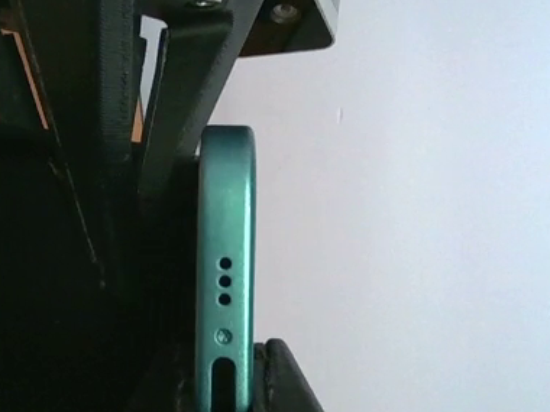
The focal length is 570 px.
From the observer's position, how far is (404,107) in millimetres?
518

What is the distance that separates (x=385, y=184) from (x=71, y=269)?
0.46 m

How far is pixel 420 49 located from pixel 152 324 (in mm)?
452

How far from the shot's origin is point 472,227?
513 millimetres

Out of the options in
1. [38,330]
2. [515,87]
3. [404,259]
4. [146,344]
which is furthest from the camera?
[404,259]

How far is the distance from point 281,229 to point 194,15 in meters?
0.45

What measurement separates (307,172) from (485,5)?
0.21 metres

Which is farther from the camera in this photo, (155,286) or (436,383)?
(436,383)

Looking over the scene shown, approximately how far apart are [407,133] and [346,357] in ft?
0.72

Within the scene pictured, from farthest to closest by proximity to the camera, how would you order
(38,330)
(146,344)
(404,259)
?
(404,259) > (146,344) > (38,330)

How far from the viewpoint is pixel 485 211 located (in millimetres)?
508

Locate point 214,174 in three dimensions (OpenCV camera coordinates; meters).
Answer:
(-0.008, -0.005, 0.079)

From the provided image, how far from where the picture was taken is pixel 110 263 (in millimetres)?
103

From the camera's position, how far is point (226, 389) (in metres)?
0.08

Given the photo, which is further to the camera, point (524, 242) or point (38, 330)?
point (524, 242)

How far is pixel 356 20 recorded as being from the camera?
52.1cm

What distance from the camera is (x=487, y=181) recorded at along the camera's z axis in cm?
50.5

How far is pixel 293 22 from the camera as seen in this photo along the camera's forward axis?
0.17 metres

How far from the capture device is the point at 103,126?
0.09 metres

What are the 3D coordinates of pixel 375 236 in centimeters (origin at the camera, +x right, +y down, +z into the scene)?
(9.1, 2.7, 53.8)

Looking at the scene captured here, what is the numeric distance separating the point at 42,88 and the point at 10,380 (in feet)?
0.15

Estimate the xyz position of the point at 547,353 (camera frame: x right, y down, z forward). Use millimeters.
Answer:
(226, 122, 508)

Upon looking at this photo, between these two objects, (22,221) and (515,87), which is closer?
(22,221)
